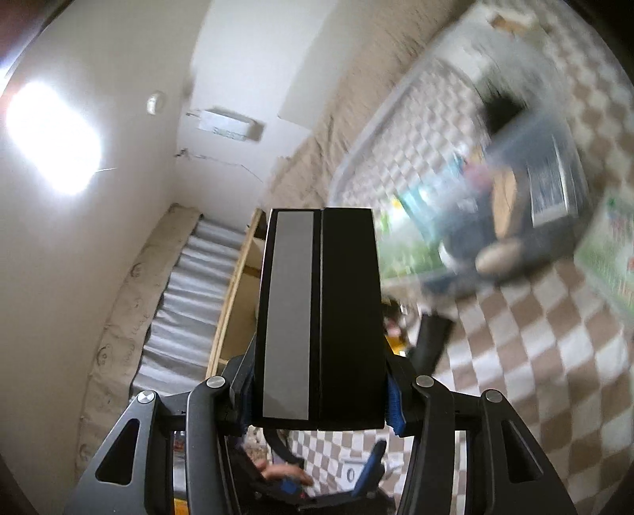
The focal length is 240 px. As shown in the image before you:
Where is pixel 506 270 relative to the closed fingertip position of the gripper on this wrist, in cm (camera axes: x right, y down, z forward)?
(21.7, -3.9, 9.6)

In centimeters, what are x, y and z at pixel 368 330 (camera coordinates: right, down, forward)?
(1.8, 2.1, 8.5)

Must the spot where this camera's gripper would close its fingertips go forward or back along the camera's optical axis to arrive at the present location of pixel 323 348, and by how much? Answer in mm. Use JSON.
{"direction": "back", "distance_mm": 46}

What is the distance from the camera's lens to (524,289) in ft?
0.703

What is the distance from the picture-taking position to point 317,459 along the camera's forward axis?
1.573 ft

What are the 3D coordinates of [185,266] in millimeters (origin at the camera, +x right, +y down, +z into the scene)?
(-810, -37, 1321)

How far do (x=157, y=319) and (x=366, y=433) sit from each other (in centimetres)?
117.4

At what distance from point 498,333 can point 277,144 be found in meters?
1.291

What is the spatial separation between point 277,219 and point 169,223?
1.642m

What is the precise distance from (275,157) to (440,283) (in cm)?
120.6

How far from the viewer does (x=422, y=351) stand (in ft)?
1.059

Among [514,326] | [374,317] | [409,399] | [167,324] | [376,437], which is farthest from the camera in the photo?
[167,324]

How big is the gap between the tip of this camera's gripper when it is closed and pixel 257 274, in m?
1.386

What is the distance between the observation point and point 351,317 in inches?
3.43

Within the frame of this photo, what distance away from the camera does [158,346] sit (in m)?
1.008

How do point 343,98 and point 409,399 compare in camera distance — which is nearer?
point 409,399

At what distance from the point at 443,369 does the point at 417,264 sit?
15.8 centimetres

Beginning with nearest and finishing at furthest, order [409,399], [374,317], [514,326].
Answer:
[409,399] < [374,317] < [514,326]

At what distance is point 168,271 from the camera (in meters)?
1.234

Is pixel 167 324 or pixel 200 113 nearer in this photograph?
pixel 200 113

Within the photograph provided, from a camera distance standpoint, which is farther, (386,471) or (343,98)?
(343,98)

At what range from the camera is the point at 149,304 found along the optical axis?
108.3 centimetres

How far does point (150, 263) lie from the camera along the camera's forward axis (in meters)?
1.193

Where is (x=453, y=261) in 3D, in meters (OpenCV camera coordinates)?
(0.167, -0.014, 0.274)

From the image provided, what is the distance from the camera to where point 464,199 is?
0.852 ft

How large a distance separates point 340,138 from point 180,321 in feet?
3.909

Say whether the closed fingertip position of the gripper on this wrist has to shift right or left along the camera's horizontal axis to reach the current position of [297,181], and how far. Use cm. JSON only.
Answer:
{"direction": "left", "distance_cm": 10.3}
